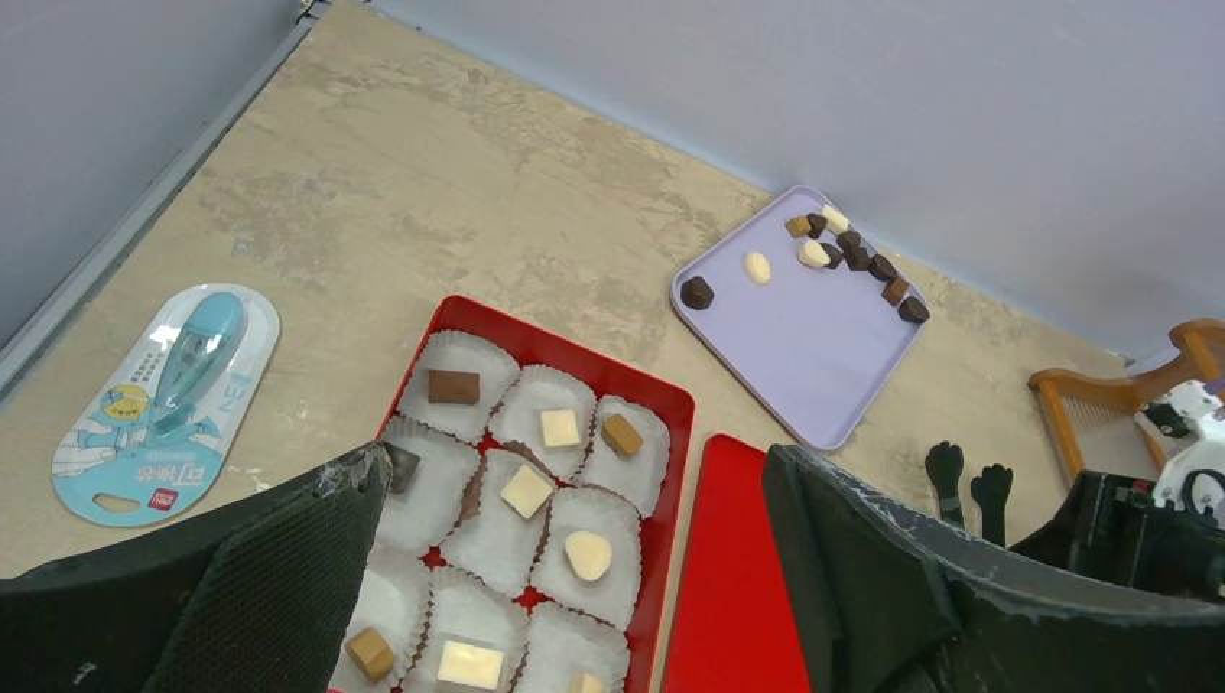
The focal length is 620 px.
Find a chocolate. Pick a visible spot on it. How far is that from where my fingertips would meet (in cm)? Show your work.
Where the fingertips would meet: pixel (588, 458), depth ~ 14.8 cm
Chocolate: pixel (452, 389), depth ~ 43.8 cm
Forward = object depth - fingertip depth = 43.8 - 14.8 = 29.0 cm
Right of the fingertips ~ -11.1 cm
Down from the fingertips ~ 0.1 cm
Straight-line distance = sqrt(forward**2 + right**2 + down**2) = sqrt(29.0**2 + (-11.1)**2 + 0.1**2) = 31.1 cm
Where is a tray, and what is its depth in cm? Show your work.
Pixel: (809, 338)
Edges: (734, 232), (866, 409)
Apparent span = sqrt((866 - 734)**2 + (409 - 232)**2) = 221 px
True span ~ 22.8 cm
Distance = focal length * true span / apparent span = 620 * 22.8 / 221 = 64.0 cm
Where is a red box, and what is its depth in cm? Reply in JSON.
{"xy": [538, 347], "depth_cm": 46.3}
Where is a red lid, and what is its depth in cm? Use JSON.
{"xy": [733, 648], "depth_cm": 44.6}
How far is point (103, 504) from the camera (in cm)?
34.0
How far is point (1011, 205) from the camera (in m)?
0.72
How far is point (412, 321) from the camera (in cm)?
47.2
